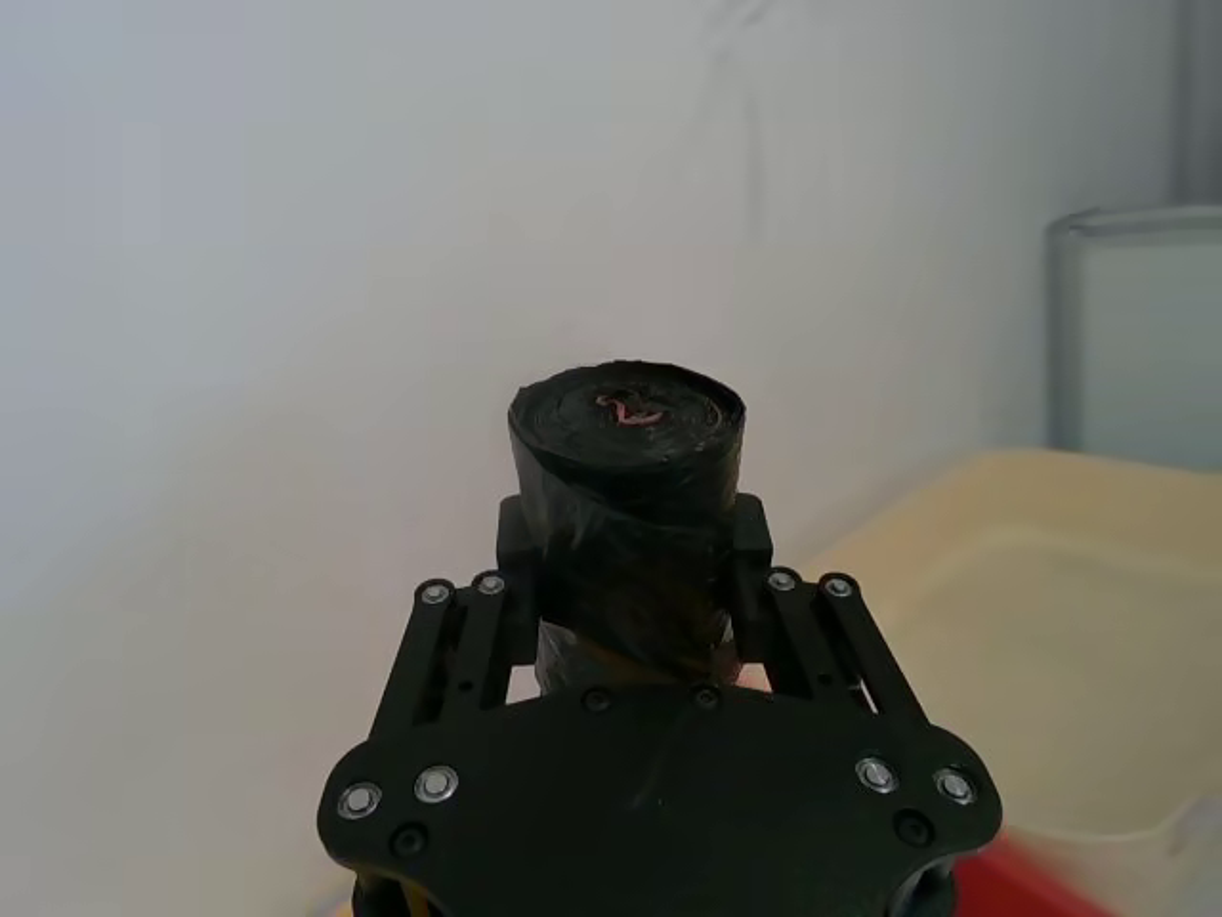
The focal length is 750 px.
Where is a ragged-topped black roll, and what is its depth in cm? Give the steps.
Position in the image: (625, 447)
Edge pixels: (530, 529), (730, 516)
Apparent span = sqrt((730 - 530)^2 + (529 - 516)^2) = 200 px
Real span: about 4.2 cm
Depth = focal length * real span / apparent span = 750 * 4.2 / 200 = 15.8 cm
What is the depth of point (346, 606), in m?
0.403
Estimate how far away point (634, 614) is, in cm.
15.4
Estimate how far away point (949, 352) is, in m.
0.723
